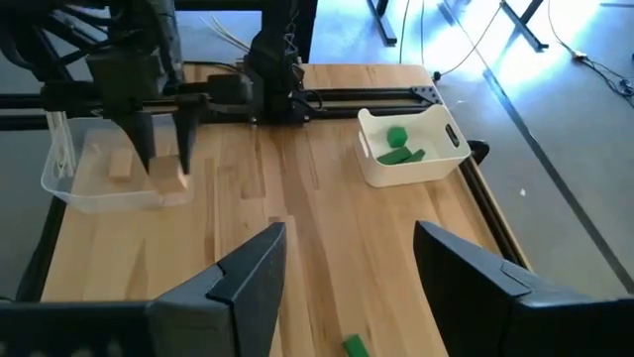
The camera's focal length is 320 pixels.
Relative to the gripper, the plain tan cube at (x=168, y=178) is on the left.
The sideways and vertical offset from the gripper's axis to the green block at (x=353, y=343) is 3 cm right and 32 cm down.
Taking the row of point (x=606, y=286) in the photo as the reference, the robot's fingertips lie above it.
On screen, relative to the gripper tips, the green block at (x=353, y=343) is lower.
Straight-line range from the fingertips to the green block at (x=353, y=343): 41 cm.
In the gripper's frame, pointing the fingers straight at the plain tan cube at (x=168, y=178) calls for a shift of 17 cm left and 6 cm down.
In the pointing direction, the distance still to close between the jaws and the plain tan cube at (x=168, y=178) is 22 cm.
